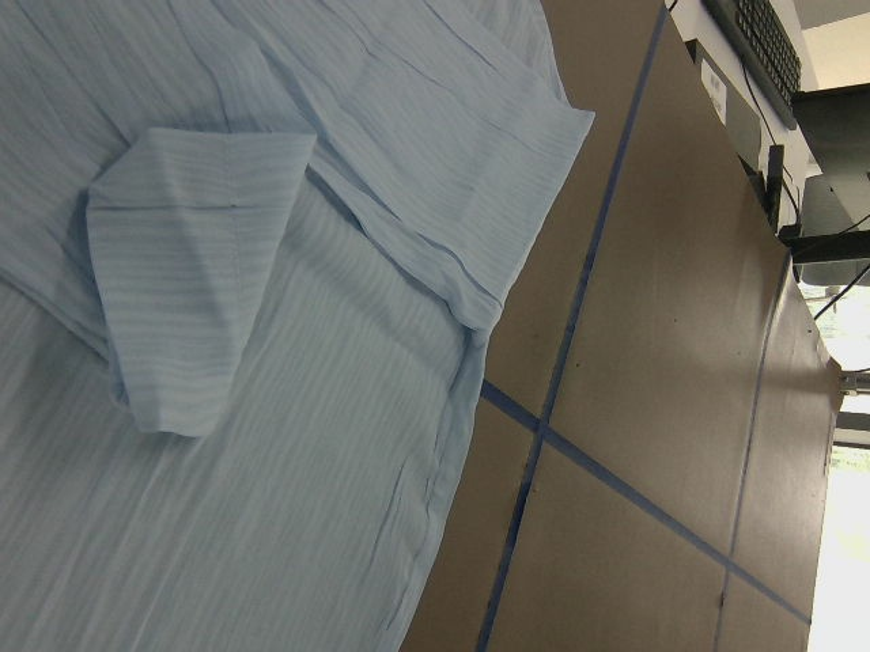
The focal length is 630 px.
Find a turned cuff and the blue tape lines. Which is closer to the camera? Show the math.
Turned cuff: at (190, 272), depth: about 23.7 cm
Blue tape lines: at (544, 423), depth: about 41.7 cm
Compare the depths: 23.7 < 41.7
Answer: turned cuff
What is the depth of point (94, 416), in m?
0.213
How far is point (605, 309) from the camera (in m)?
0.476
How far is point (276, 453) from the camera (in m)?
0.265
